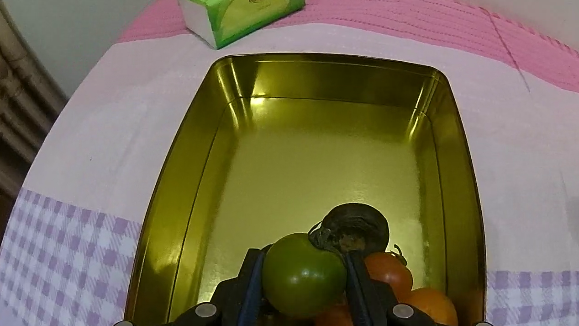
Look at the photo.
(1) Measured side to side, is the green tomato near 305,279 larger than 0.05 meters? Return a boolean.
Solution: false
(2) Please report the distance between the lens and the green tomato near 305,279. Roughly is fine. Reply in plain English.
Solution: Depth: 0.10 meters.
(3) Can you tell me which is farther away, the green tissue pack or the orange fruit near 432,301? Reply in plain English.
Solution: I'd go with the green tissue pack.
(4) What's the camera's distance to the gold metal tray? Roughly is fine. Reply in plain English.
Solution: Roughly 0.21 meters from the viewpoint.
